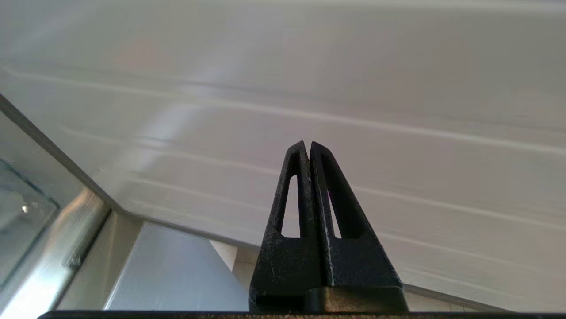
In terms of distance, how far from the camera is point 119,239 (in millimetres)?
376

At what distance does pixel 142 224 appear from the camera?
1.343ft

